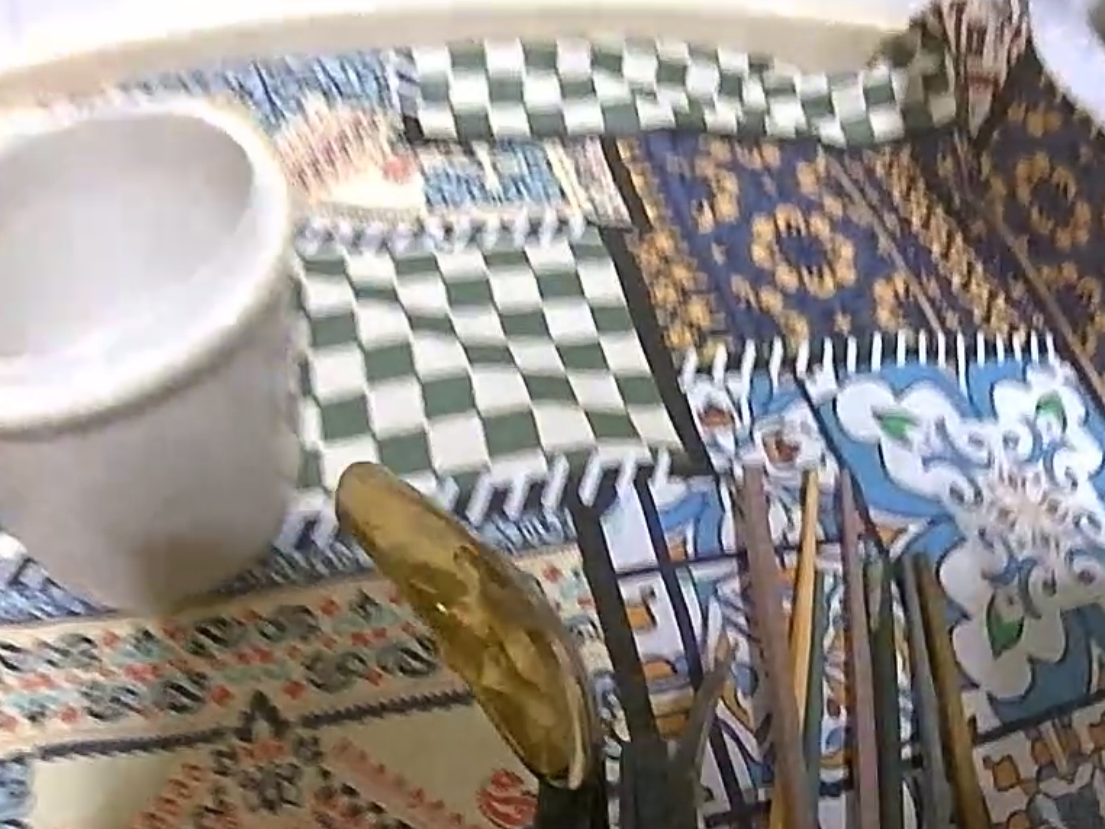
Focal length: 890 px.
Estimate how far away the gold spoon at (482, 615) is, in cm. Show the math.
Physical size ≈ 1.8 cm
Opposite edges: (437, 650), (532, 578)
Size in pixels = √((532 − 437)² + (650 − 578)²) = 119 px
Depth = focal length × physical size / size in pixels = 890 × 1.8 / 119 = 13.5 cm
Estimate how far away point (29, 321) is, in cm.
16.8
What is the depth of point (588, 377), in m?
0.265
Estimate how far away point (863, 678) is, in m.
0.228
